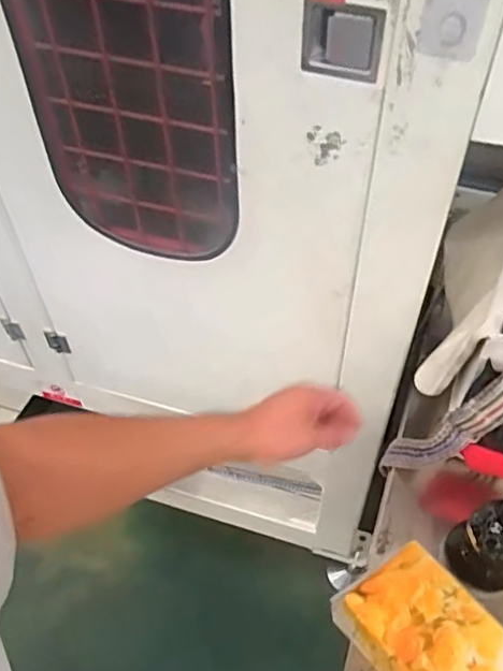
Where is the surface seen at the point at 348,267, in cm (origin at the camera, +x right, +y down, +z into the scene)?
(14.1, -8.7, 90.6)

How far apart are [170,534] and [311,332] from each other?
929 mm

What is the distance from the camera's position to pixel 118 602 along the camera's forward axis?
1658mm

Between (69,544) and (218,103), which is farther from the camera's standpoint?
(69,544)

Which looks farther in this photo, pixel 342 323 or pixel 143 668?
pixel 143 668

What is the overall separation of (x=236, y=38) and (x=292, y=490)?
3.459 ft

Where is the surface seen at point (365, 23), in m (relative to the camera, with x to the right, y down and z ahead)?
(0.118, -0.302, 0.691)

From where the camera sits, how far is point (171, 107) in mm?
860

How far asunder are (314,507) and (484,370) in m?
0.834

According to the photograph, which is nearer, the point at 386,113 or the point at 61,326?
the point at 386,113

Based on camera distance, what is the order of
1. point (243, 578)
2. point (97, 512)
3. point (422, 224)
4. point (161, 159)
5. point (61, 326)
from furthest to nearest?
point (243, 578)
point (61, 326)
point (161, 159)
point (422, 224)
point (97, 512)

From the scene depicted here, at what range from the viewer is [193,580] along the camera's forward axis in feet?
5.559

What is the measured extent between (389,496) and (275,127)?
0.515m

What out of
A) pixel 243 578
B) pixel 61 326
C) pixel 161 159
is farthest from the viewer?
pixel 243 578

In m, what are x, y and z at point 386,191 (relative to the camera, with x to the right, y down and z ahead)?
(0.169, -0.167, 0.803)

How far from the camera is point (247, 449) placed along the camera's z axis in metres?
0.613

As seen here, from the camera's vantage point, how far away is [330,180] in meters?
0.826

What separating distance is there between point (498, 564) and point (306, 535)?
87.3cm

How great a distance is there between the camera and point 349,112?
752 millimetres

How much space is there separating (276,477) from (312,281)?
2.414 ft

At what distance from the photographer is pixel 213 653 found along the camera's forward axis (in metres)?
1.690

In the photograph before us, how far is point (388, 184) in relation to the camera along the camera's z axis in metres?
0.796

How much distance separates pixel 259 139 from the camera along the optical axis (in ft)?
2.687
